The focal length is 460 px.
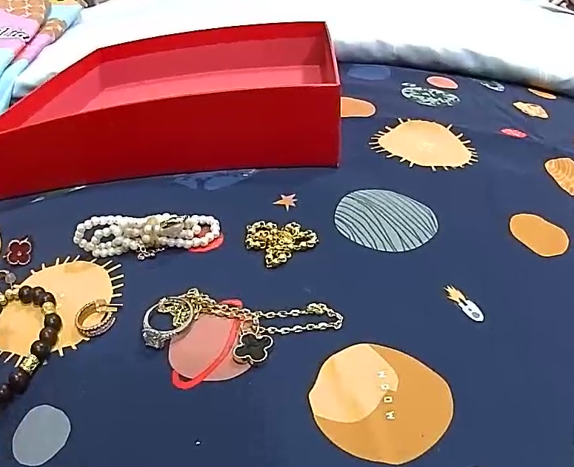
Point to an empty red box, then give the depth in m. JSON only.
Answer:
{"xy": [162, 110], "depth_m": 0.245}

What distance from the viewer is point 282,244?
0.682ft

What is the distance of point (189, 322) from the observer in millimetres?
171

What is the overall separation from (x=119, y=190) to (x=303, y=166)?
4.21 inches

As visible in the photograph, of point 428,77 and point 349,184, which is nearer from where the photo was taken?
point 349,184

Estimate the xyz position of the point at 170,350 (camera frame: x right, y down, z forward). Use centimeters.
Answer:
(-4.3, 4.3, 16.3)

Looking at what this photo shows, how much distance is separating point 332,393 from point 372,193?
122mm

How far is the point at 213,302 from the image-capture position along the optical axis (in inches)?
7.11

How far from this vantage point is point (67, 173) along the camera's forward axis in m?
0.269

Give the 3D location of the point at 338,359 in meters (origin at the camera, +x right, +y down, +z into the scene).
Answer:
(0.018, 0.043, 0.155)

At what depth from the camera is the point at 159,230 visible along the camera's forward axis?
21.0cm

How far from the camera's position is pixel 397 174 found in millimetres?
259

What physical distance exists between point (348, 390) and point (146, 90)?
15.14 inches

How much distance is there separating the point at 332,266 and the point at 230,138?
10.2 centimetres

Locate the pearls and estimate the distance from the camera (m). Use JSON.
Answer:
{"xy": [147, 233], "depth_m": 0.209}

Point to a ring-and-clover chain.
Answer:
(253, 348)

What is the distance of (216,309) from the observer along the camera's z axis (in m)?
0.179

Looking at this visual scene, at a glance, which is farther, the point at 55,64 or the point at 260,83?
the point at 55,64

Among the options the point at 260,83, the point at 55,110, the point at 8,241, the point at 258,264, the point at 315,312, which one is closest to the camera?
the point at 315,312

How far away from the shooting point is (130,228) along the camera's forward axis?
0.687ft
